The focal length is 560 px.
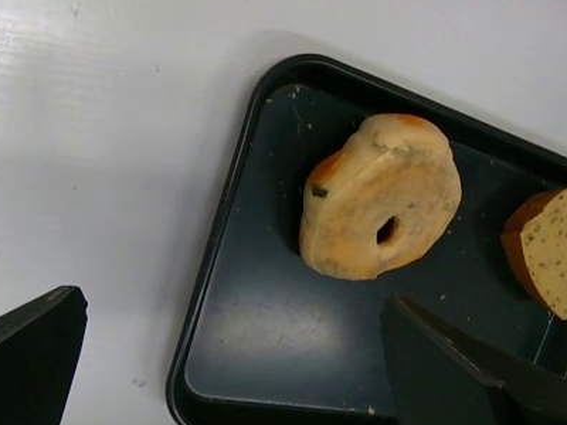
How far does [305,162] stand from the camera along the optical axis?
35.1 cm

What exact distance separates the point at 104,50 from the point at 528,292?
0.37m

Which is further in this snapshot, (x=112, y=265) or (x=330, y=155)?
(x=330, y=155)

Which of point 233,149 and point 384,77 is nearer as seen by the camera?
point 233,149

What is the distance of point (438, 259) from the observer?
0.41m

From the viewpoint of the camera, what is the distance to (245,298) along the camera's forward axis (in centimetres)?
35.4

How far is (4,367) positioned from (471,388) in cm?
8.2

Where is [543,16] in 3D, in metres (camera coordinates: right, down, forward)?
(0.182, -0.137, 0.406)

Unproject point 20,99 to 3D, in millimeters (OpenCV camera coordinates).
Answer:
(-132, -57, 275)

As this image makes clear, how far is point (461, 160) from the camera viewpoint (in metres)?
0.40

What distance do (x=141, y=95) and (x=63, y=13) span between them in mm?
55

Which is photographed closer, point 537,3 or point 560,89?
point 537,3

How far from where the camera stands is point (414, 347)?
12.1 centimetres

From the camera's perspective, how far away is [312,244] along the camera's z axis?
334 mm

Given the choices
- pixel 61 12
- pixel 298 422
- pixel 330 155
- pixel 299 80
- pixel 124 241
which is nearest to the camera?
pixel 61 12

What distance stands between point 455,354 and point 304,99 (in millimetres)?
260

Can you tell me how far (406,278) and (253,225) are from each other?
129 millimetres

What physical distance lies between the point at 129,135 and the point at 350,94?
13.5cm

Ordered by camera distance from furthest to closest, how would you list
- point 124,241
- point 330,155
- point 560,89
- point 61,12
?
1. point 560,89
2. point 330,155
3. point 124,241
4. point 61,12

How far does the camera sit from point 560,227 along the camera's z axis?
42.4 cm

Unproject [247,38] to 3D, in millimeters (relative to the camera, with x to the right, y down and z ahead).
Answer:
(-21, -98, 318)

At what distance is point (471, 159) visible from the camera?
0.41 m

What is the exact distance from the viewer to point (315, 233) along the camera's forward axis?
0.33 metres
